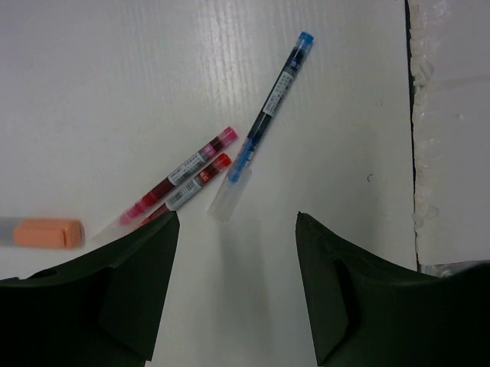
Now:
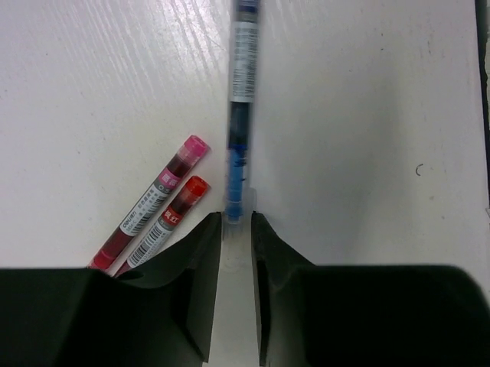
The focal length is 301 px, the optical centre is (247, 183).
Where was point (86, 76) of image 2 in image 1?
[175, 79]
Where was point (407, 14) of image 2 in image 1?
[370, 80]
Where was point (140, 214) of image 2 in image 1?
[184, 170]
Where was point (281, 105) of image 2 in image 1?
[288, 119]
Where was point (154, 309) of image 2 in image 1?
on the gripper
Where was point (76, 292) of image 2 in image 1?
on the gripper
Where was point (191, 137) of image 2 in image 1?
[229, 127]
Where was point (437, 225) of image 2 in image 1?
[378, 219]
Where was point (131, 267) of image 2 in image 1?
[167, 207]
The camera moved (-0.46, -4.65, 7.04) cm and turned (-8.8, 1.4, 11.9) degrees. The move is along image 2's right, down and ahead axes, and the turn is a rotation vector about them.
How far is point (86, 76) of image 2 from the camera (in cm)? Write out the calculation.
Same point in image 1: (175, 79)
Lens distortion: small
Without the rotation = (175, 79) rotated by (8.8, -1.4, -11.9) degrees = (136, 43)
Parallax in x = 136 − 86 = 50 px
Pixels from centre = 136 − 247 = -111 px
Depth = (focal length × move right − pixels from centre × move ahead) / parallax = (301 × (-0.46) − (-111) × 7.04) / 50 = (-138.46 − (-781.44)) / 50 = 642.98 / 50 = 12.9 cm
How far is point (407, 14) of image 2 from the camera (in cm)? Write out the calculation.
Same point in image 1: (370, 80)
Lens distortion: small
Without the rotation = (370, 80) rotated by (8.8, -1.4, -11.9) degrees = (340, 2)
Parallax in x = 340 − 407 = -67 px
Pixels from centre = 340 − 247 = 93 px
Depth = (focal length × move right − pixels from centre × move ahead) / parallax = (301 × (-0.46) − 93 × 7.04) / (-67) = (-138.46 − 654.72) / (-67) = -793.18 / (-67) = 11.8 cm
